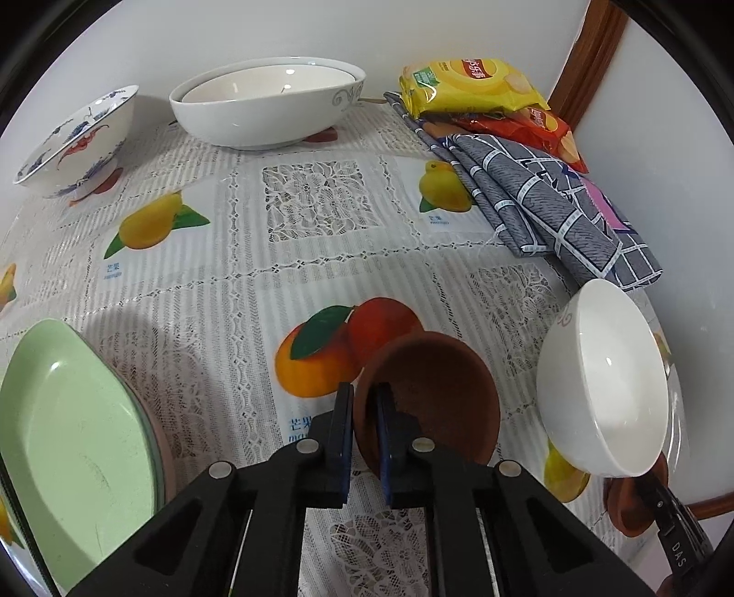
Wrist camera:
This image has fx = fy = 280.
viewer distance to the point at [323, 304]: 15.6 cm
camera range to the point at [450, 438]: 12.9 cm
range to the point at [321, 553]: 9.8 cm
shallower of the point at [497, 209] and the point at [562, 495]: The point at [562, 495]
